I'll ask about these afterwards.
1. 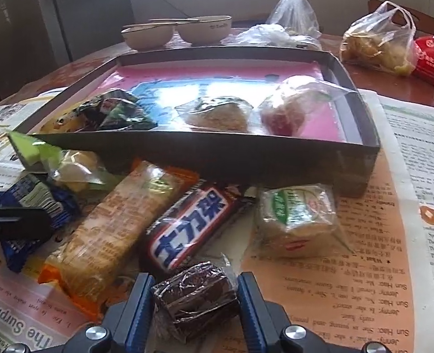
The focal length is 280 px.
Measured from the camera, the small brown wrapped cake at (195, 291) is 9.8 cm away.
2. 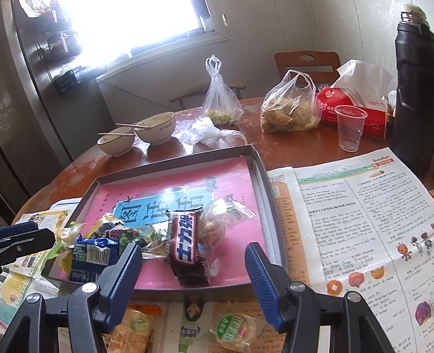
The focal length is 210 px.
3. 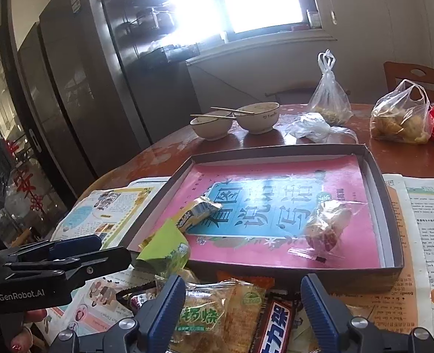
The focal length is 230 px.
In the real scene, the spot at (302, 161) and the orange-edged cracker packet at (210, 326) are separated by 28.9 cm, point to point.
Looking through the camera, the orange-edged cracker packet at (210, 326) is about 12.6 cm away.
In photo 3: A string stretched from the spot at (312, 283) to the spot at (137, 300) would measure 14.1 cm.
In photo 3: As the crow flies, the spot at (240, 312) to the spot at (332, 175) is 22.9 cm.
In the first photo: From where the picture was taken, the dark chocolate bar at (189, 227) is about 13.5 cm away.
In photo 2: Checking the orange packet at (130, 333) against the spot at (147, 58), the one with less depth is the orange packet at (130, 333).
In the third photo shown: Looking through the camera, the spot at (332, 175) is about 28.9 cm away.
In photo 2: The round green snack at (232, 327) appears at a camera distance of 13.3 cm.
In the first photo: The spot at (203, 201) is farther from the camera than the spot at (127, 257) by 2.3 cm.
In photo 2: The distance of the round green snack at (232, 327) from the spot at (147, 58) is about 141.3 cm.
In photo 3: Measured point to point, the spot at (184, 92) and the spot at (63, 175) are 107.2 cm apart.
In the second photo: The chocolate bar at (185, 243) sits 17.2 cm from the camera.
